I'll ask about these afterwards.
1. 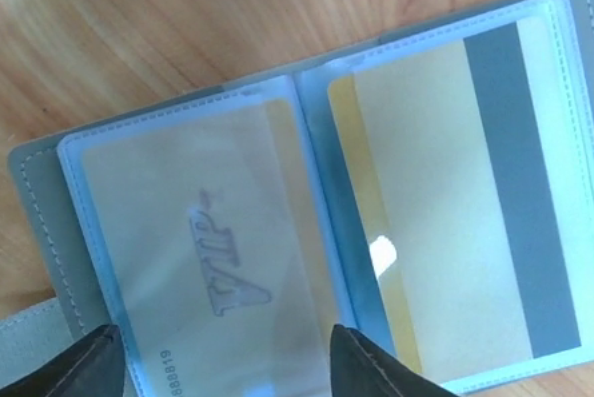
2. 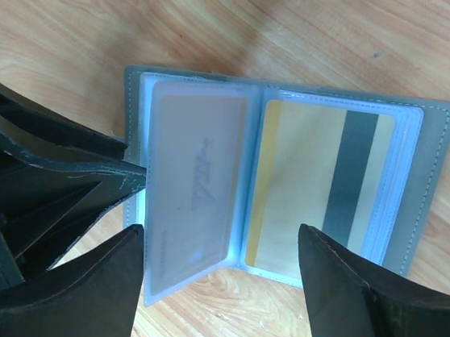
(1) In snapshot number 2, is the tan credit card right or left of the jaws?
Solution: Right.
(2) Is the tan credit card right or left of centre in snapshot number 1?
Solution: Left.
